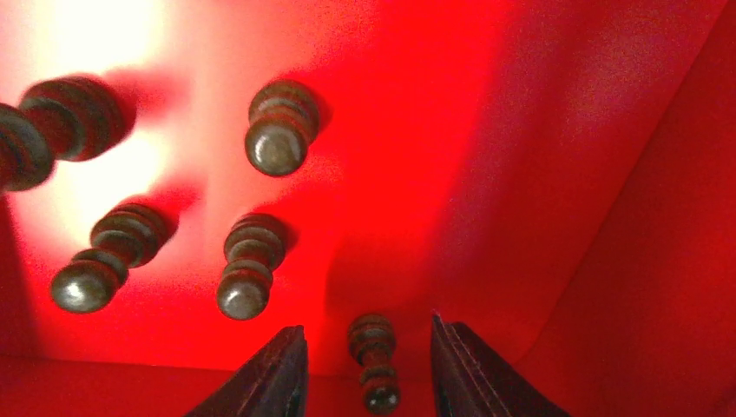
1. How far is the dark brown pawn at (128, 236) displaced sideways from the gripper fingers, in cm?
left 5.8 centimeters
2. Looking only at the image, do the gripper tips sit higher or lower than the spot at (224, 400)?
higher
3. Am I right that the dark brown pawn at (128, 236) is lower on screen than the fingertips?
no
